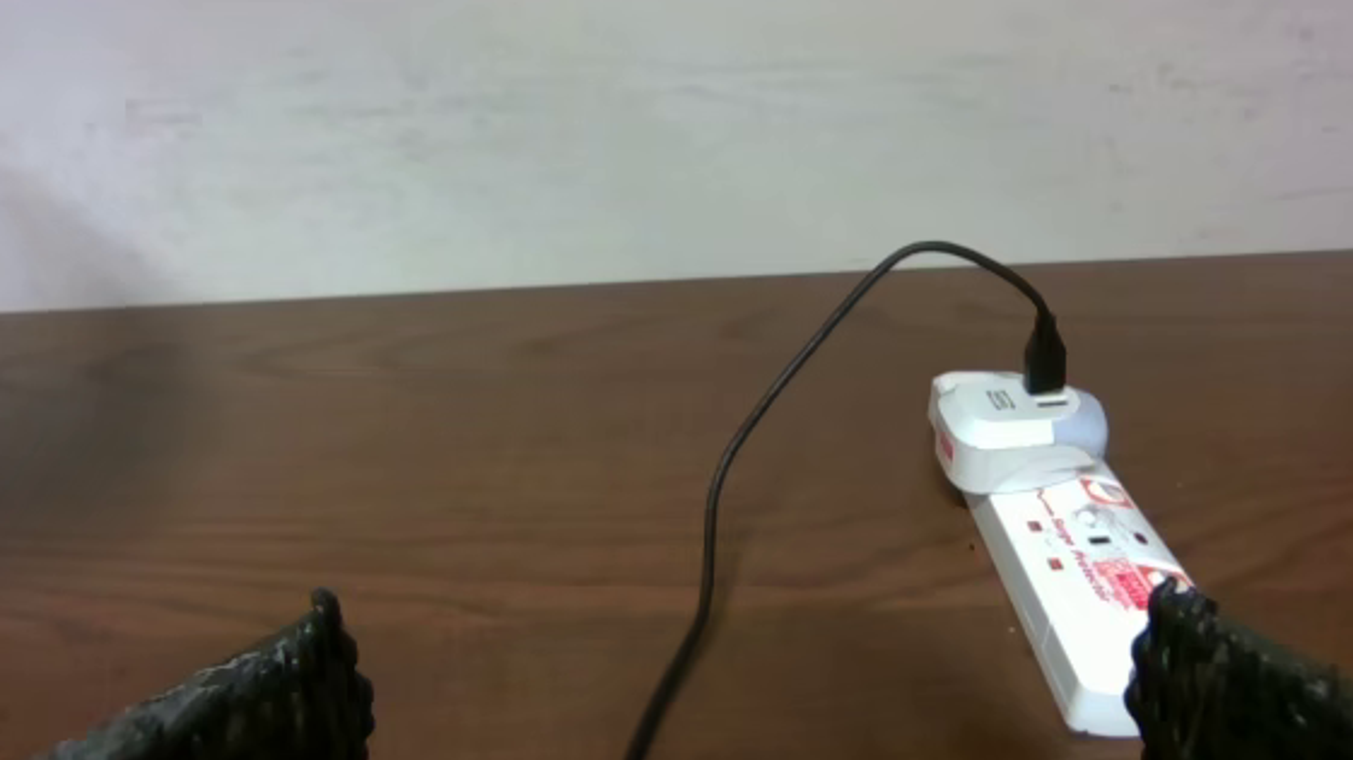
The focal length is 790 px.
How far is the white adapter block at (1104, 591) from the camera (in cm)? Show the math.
Real size ≈ 6.4 cm
Edge pixels: (1023, 628), (1175, 560)
Size in the image = sqrt((1175 - 1023)^2 + (628 - 560)^2) = 167 px
Depth = focal length * real size / size in the image = 790 * 6.4 / 167 = 30.3 cm
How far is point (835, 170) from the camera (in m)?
0.57
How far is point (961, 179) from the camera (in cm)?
57.9
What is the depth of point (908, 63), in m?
0.54
